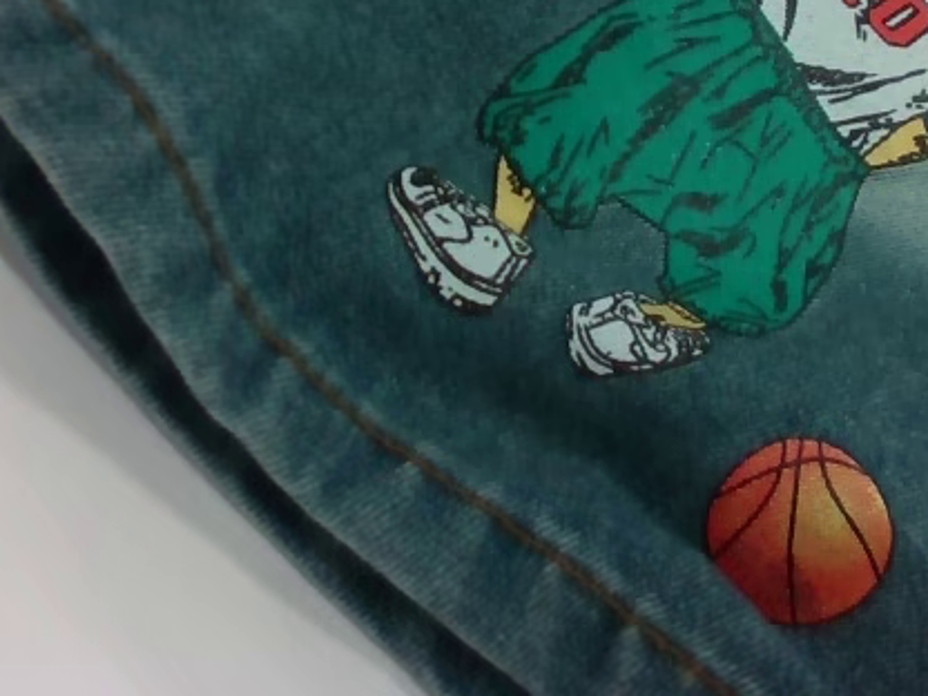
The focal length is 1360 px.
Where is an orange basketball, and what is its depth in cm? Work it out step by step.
Location: (797, 529)
Edge pixels: (738, 466), (869, 597)
Apparent size = sqrt((869 - 738)**2 + (597 - 466)**2) = 185 px
Actual size ~ 2.7 cm
Depth = focal length * actual size / apparent size = 1360 * 2.7 / 185 = 19.8 cm
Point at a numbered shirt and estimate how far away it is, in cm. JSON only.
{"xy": [895, 32], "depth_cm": 24.8}
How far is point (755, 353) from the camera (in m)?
0.211
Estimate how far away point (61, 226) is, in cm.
18.0
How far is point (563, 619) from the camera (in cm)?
18.0
